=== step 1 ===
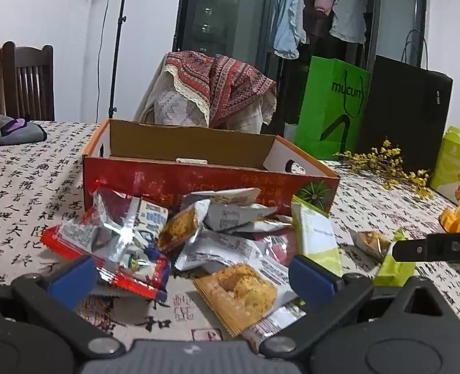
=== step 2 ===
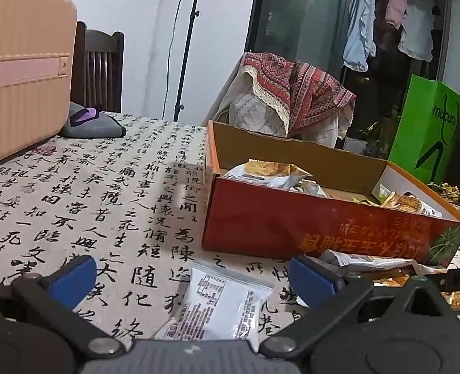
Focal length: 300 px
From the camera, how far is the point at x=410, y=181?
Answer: 42.3 centimeters.
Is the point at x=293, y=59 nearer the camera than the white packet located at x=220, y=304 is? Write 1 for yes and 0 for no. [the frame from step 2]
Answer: 0
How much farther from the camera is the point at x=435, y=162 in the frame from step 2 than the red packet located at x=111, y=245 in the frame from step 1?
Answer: 45.6 centimeters.
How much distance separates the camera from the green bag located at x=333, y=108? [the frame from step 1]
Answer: 74.1 centimeters.
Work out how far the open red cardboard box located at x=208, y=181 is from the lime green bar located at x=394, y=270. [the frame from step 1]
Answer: 22.4 centimeters.
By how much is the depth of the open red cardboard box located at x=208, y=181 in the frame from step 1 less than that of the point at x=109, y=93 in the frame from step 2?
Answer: 68.2 centimeters.
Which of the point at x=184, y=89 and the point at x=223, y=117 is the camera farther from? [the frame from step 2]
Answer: The point at x=184, y=89.
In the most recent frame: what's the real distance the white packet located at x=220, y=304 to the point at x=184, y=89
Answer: 169.8 centimeters.
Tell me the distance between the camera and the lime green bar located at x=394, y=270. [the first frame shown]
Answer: 26.0 centimeters.
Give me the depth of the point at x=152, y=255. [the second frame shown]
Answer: 23.5 centimeters.
